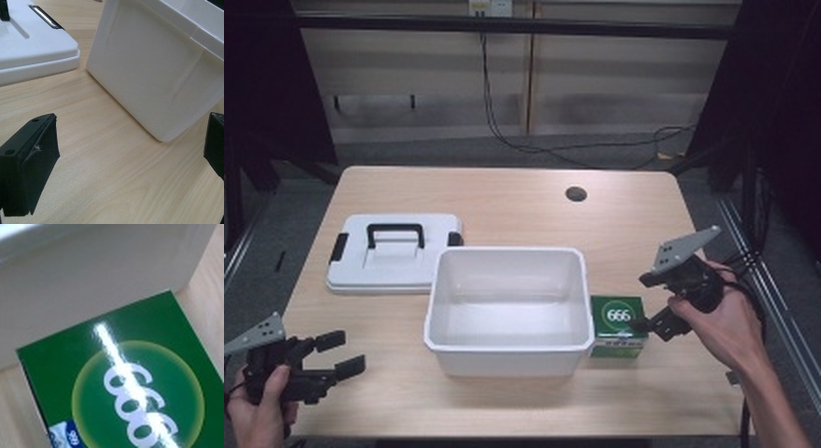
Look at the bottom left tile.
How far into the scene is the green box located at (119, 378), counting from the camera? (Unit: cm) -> 15.6 centimetres
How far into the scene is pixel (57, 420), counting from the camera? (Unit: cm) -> 15.0 centimetres
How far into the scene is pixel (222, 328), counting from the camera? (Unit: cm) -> 24.9 centimetres
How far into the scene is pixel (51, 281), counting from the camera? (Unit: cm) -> 16.4 centimetres
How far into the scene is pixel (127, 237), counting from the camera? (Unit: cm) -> 15.8 centimetres
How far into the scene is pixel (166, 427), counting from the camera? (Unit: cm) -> 14.8 centimetres
